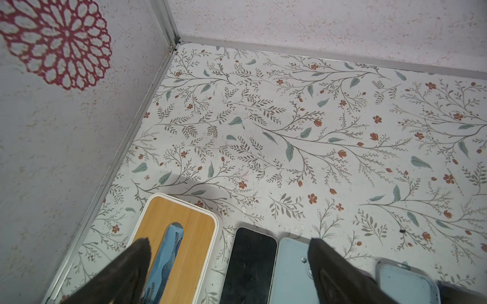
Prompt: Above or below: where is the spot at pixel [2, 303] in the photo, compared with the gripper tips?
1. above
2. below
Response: 2. below

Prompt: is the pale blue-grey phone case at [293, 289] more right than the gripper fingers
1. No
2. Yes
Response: 2. Yes

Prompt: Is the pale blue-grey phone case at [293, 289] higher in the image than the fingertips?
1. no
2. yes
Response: 1. no

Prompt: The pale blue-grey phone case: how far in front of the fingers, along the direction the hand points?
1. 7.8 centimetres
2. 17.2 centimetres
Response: 1. 7.8 centimetres

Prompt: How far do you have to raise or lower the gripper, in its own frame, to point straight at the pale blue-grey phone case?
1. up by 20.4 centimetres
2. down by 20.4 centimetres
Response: 2. down by 20.4 centimetres

